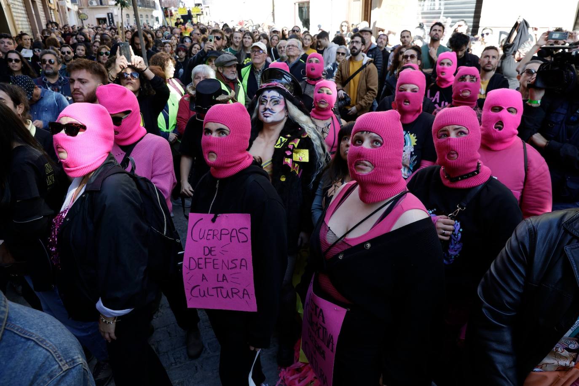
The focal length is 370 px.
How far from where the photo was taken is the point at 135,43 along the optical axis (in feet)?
31.0

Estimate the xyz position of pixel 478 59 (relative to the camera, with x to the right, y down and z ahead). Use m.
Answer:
(3.35, -2.37, 6.50)

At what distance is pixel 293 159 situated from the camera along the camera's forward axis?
9.54 ft

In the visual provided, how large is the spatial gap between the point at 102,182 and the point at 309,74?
4503mm

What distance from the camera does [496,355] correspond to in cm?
146

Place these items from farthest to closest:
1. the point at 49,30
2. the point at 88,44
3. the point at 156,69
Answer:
the point at 49,30, the point at 88,44, the point at 156,69

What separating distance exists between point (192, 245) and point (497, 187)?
5.81ft

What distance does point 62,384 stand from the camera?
0.93 metres

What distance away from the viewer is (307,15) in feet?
92.5

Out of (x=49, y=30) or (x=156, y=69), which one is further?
(x=49, y=30)

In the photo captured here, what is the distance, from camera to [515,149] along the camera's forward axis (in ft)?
8.57

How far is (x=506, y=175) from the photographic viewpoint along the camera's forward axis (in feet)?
8.32

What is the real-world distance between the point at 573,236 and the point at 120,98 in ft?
9.43

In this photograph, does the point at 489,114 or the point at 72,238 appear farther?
the point at 489,114

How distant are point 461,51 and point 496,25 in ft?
31.0

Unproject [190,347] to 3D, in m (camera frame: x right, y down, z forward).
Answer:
(-0.81, 1.26, 2.99)

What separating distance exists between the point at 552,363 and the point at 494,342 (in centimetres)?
22

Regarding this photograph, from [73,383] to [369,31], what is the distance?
9.26m

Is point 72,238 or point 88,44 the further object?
point 88,44

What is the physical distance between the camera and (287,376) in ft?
9.18

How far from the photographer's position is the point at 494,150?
267cm

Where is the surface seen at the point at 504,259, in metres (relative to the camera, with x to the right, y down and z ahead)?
(0.86, 0.26, 1.46)

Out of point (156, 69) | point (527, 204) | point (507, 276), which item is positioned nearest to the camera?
point (507, 276)
